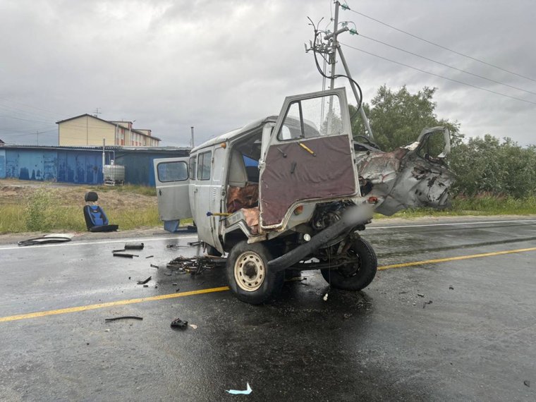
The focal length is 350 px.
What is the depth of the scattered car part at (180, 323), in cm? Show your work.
Endpoints: (170, 324), (188, 324)
Physical size ≈ 19.5 cm
Size in the image = 188 - 170 = 18 px
Depth = focal length * physical size / size in the image = 350 * 19.5 / 18 = 379.2 cm
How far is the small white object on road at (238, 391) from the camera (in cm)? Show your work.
Endpoints: (227, 392), (249, 384)
Physical size ≈ 18.5 cm
Size in the image = sqrt((249 - 227)^2 + (392 - 384)^2) = 23 px
Depth = focal length * physical size / size in the image = 350 * 18.5 / 23 = 281.5 cm
